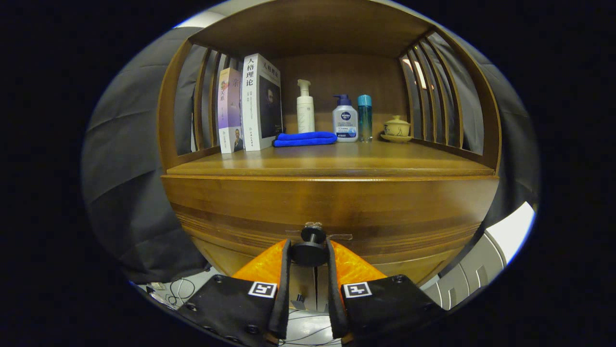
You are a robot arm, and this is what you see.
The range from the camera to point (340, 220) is 0.151 m.
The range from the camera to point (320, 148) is 0.276 m.
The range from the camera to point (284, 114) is 0.455 m.
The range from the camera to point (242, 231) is 0.178 m.
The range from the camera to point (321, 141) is 0.320 m.
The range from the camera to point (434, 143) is 0.276 m.
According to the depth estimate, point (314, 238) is 0.141 m from the camera.
